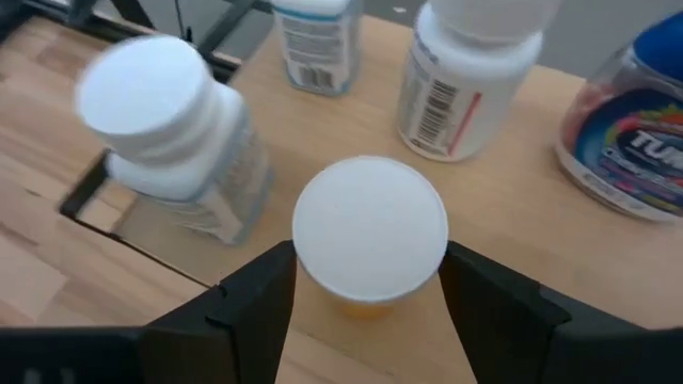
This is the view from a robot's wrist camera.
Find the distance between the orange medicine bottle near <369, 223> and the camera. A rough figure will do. Looks like 10 cm.
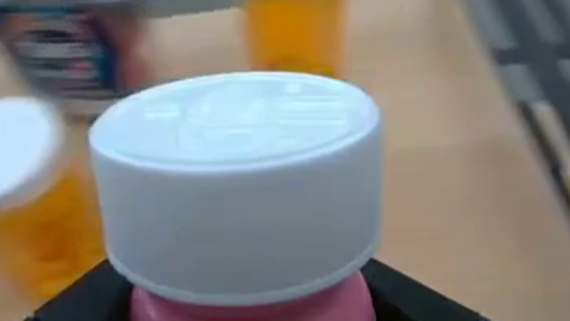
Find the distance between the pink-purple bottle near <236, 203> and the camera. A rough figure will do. Looks like 6 cm.
